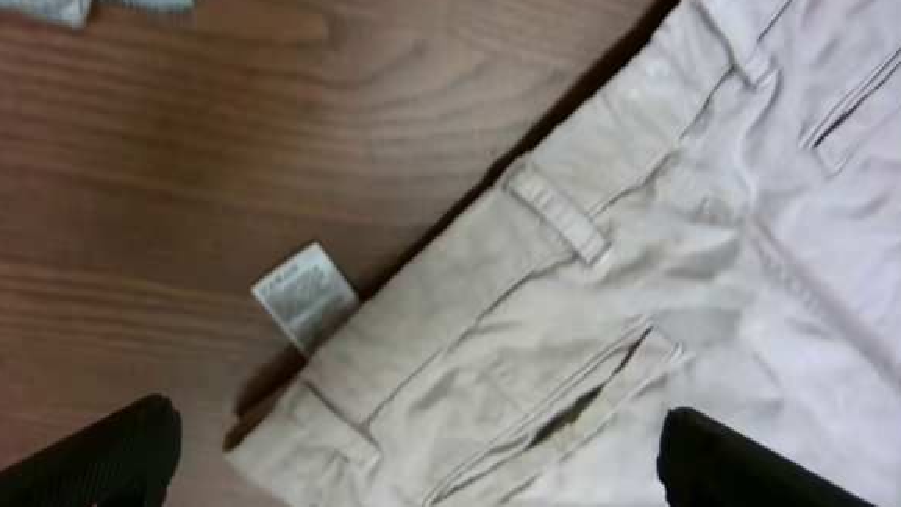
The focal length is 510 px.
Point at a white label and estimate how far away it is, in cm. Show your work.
Location: (305, 292)
Edge pixels: (282, 264), (335, 329)
Size in the image = √((335 - 282)² + (329 - 264)²) = 84 px
Physical size ≈ 3.9 cm
Distance from the camera = focal length · physical size / size in the image = 510 · 3.9 / 84 = 23.7 cm
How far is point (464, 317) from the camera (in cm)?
24.1
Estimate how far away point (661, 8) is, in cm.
22.0
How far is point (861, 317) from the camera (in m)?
0.271
